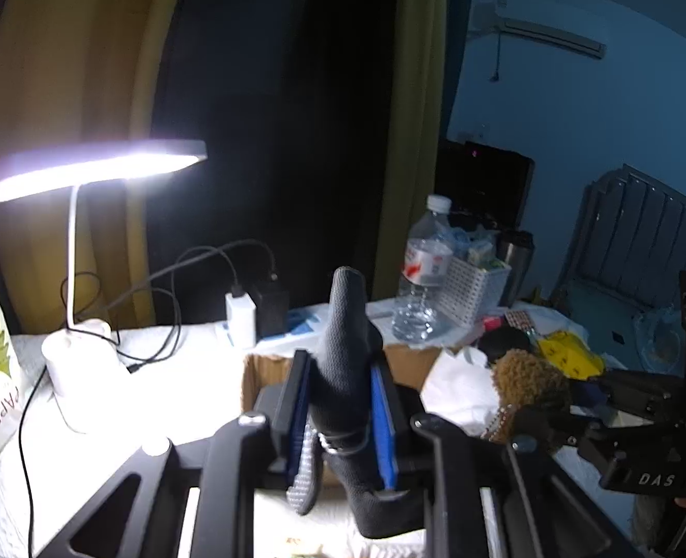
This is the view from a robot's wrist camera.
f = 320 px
<question>What distance is the surface at (x=219, y=266) from the camera at? Roughly is fine.</question>
<answer>80 cm</answer>
<question>What's the depth of the dark glove at (x=347, y=362) in this frame? Roughly is fine.</question>
<answer>11 cm</answer>
<question>Give the 3D distance separating the dark glove at (x=347, y=362) and the surface at (x=219, y=266). Roughly is fine.</question>
<answer>77 cm</answer>
<question>The surface at (x=403, y=80) vs the surface at (x=154, y=329): is the first one nearer the camera?</question>
<answer>no</answer>
